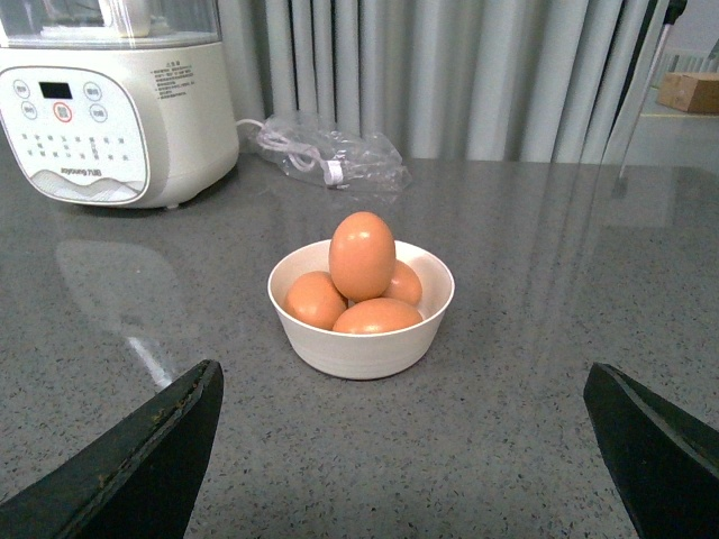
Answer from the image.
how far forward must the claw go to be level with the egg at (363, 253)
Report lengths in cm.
15.9
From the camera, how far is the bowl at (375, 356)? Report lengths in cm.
24.9
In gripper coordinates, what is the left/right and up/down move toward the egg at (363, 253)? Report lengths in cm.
0.7 left / 5.1 down
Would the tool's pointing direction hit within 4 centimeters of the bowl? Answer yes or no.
no
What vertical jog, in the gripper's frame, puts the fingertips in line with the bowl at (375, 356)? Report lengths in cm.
9.4 down
